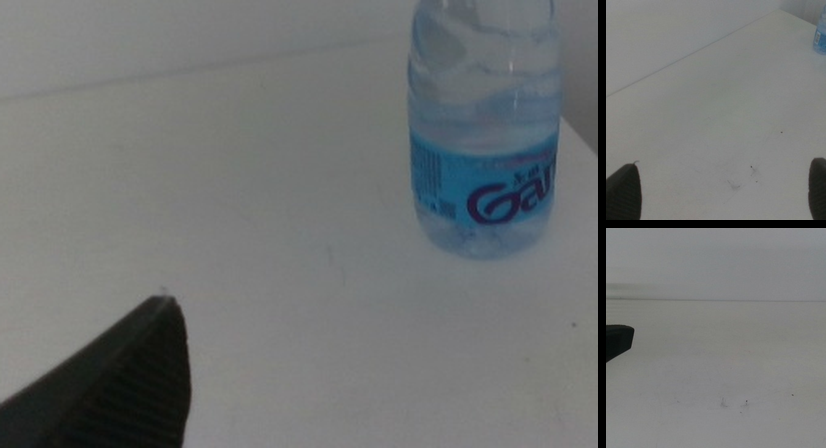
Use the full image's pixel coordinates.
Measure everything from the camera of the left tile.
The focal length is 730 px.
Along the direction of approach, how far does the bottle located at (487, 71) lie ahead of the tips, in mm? Close to 172 millimetres.
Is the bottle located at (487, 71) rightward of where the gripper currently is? Yep
